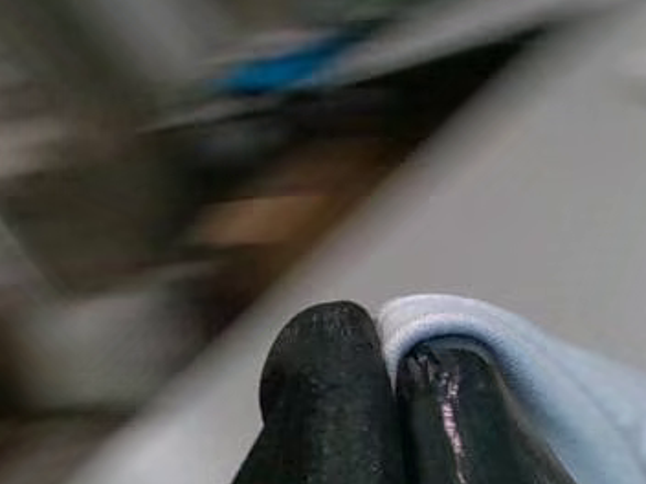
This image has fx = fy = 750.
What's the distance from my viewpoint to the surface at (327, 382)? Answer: Its depth is about 7.6 cm.
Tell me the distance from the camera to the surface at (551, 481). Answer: It's 6.4 cm away.
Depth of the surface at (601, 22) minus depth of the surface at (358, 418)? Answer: Roughly 85.6 cm farther from the camera.
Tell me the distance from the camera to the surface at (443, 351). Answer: Roughly 8.3 cm from the viewpoint.
